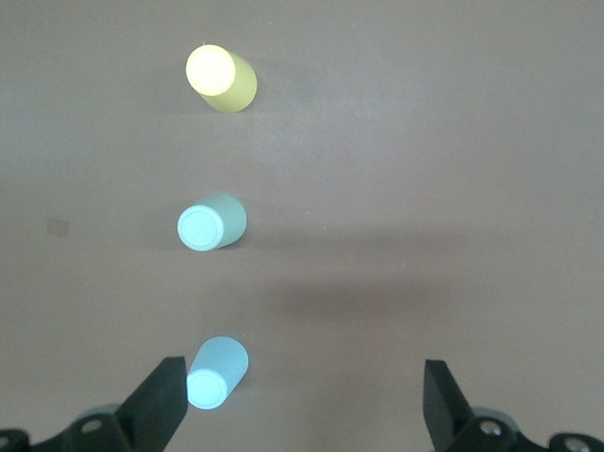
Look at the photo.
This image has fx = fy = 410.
The gripper tips — how far from the light blue tumbler located at (219,367)? 40.6 centimeters
